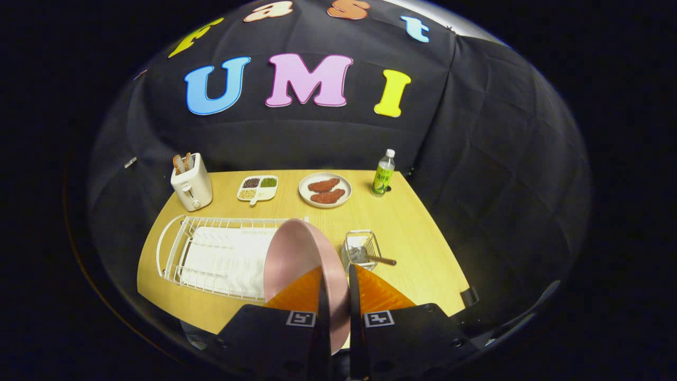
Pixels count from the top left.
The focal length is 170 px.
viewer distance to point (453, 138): 73 cm
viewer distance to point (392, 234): 51 cm
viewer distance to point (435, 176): 89 cm
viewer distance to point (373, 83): 58 cm
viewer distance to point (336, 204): 56 cm
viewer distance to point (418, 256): 45 cm
